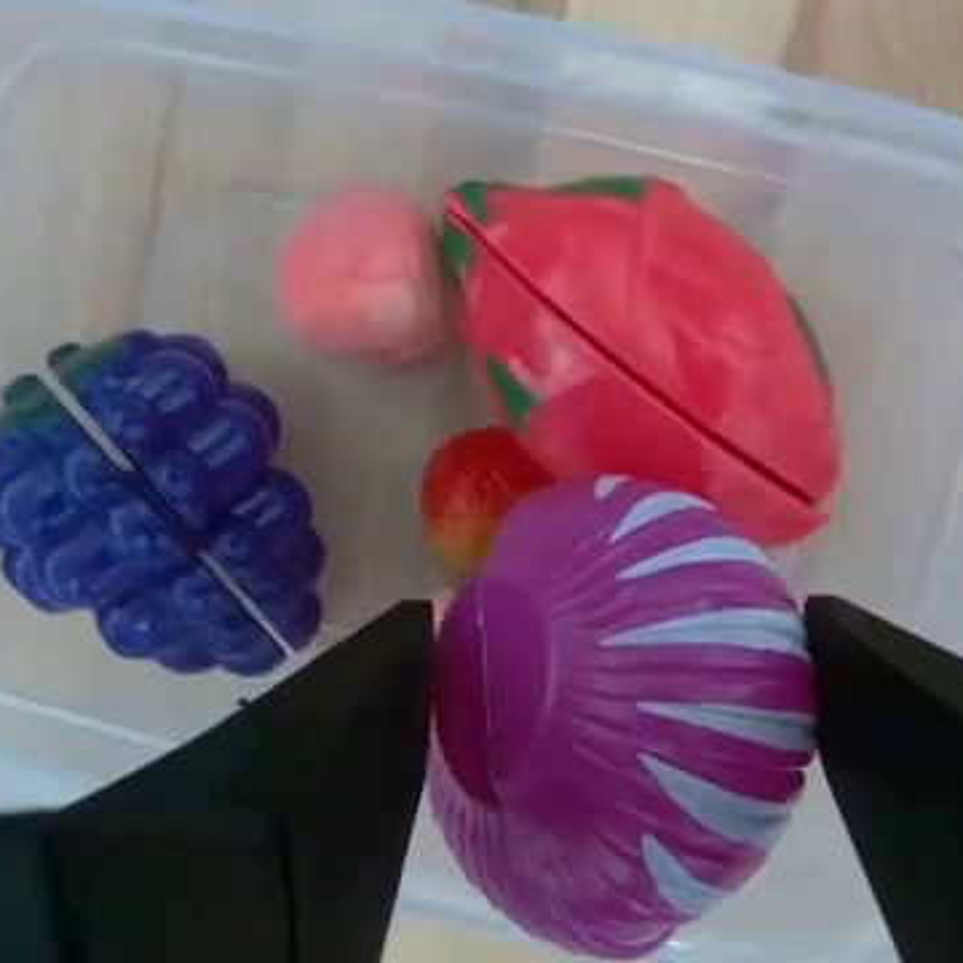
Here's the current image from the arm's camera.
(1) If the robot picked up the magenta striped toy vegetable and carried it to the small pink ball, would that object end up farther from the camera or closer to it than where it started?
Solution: Farther
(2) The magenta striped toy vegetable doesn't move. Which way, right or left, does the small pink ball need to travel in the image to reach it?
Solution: Right
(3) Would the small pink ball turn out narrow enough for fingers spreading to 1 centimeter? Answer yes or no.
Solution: No
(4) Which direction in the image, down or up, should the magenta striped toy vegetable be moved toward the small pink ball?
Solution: Up
